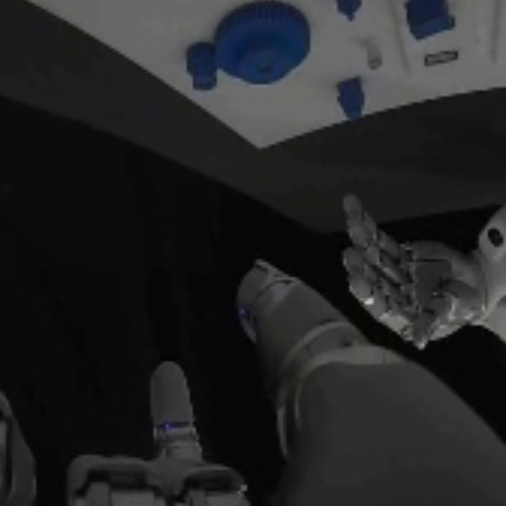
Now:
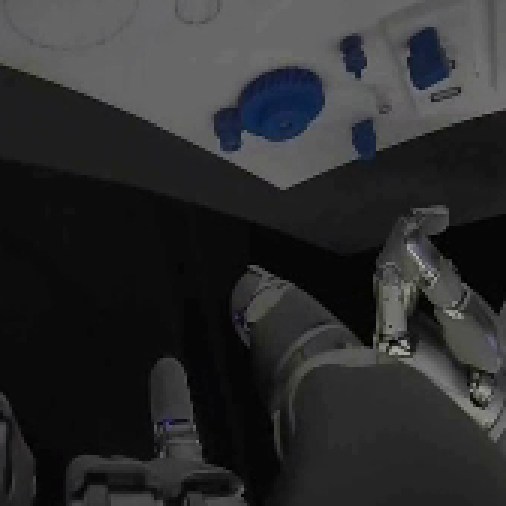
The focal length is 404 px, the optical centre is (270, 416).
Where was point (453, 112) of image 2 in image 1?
[447, 82]
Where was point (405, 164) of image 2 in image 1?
[390, 137]
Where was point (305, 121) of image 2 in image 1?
[287, 67]
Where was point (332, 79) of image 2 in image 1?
[321, 21]
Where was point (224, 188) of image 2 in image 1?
[195, 140]
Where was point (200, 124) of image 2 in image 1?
[170, 58]
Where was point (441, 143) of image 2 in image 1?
[430, 116]
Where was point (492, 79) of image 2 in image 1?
[492, 48]
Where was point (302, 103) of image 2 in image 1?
[285, 45]
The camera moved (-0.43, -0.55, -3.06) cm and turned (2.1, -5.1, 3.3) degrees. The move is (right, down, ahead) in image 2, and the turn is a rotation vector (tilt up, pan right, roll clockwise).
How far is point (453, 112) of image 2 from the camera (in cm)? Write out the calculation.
In image 1: (447, 82)
Lens distortion: too large to triangulate
Depth ~ 29.7 cm
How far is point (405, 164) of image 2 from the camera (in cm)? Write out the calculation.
In image 1: (390, 137)
Lens distortion: too large to triangulate
Depth ~ 41.3 cm
